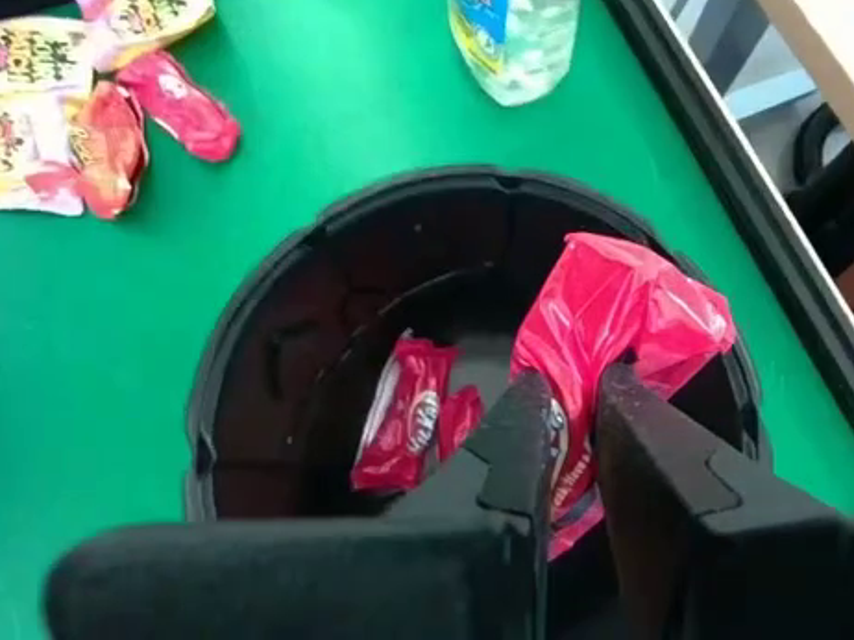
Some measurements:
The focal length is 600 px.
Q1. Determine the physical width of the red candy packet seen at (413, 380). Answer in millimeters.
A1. Best guess: 31 millimetres.

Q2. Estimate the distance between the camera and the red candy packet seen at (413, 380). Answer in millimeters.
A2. 286 millimetres or so.

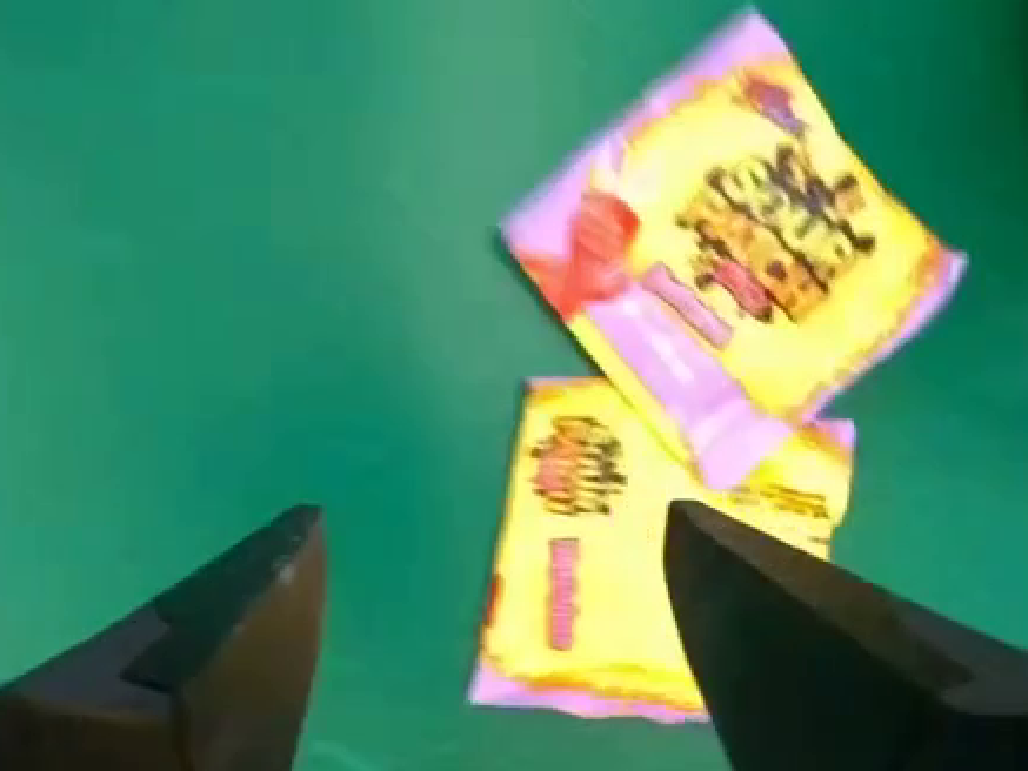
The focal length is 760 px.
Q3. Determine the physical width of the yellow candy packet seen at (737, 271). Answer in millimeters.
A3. Best guess: 78 millimetres.

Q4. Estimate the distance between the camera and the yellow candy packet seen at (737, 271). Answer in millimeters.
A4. 174 millimetres or so.

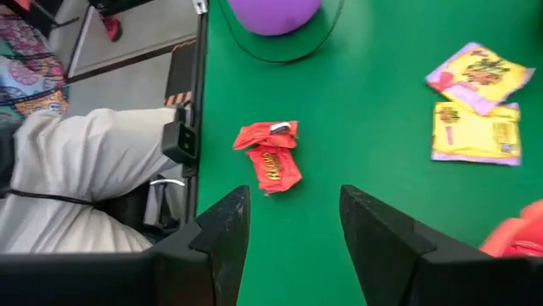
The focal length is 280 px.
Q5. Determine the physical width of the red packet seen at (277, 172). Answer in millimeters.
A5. Best guess: 49 millimetres.

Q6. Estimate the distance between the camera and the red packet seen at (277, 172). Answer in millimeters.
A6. 335 millimetres or so.

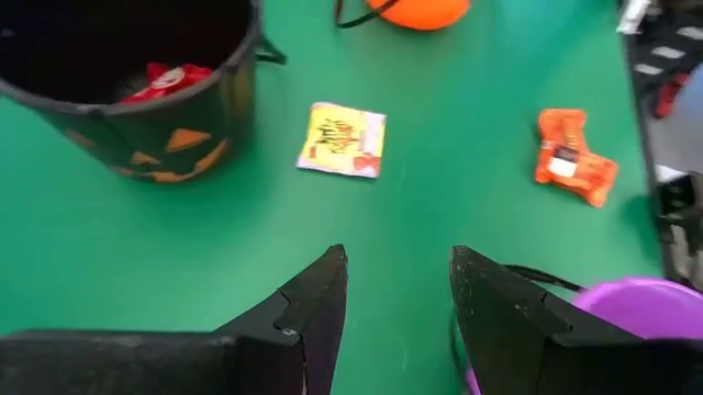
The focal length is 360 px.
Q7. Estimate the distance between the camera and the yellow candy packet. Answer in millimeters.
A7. 370 millimetres or so.

